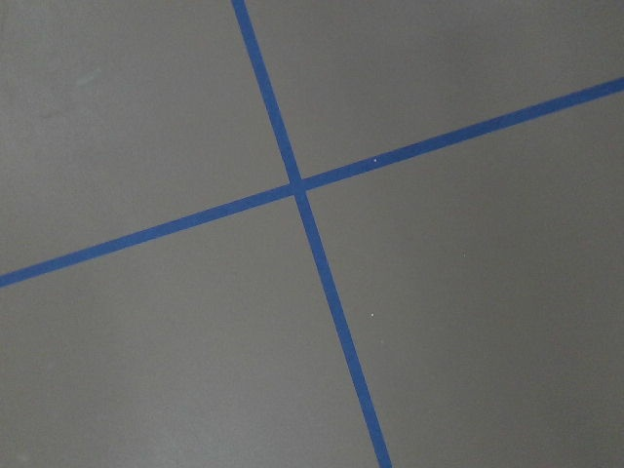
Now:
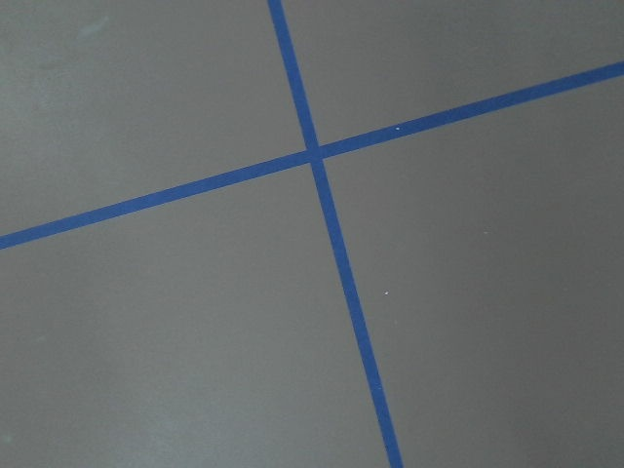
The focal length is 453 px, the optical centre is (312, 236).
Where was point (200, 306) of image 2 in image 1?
[197, 332]
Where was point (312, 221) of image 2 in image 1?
[298, 250]
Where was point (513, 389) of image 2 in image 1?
[495, 402]
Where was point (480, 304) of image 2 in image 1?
[460, 323]
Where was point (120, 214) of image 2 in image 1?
[119, 250]
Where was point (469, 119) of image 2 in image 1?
[442, 148]
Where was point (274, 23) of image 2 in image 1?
[255, 66]
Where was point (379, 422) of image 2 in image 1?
[369, 436]
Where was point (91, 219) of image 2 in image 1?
[93, 255]
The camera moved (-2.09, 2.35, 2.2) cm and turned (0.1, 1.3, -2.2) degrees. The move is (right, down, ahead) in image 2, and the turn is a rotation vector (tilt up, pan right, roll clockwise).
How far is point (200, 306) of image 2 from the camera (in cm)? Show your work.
In image 1: (197, 332)
Lens distortion: small
Without the rotation = (197, 332) rotated by (-0.1, -1.3, 2.2) degrees = (182, 329)
Shift in y = 329 - 306 = 23 px
Pixels from centre = 329 - 236 = 93 px
Depth = (focal length * move down - pixels from centre * move ahead) / shift = (453 * 2.35 - 93 * 2.2) / 23 = (1064.55 - 204.6) / 23 = 859.95 / 23 = 37.4 cm
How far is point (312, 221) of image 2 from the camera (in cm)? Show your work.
In image 1: (298, 250)
Lens distortion: small
Without the rotation = (298, 250) rotated by (-0.1, -1.3, 2.2) degrees = (287, 250)
Shift in y = 250 - 221 = 29 px
Pixels from centre = 250 - 236 = 14 px
Depth = (focal length * move down - pixels from centre * move ahead) / shift = (453 * 2.35 - 14 * 2.2) / 29 = (1064.55 - 30.8) / 29 = 1033.75 / 29 = 35.6 cm
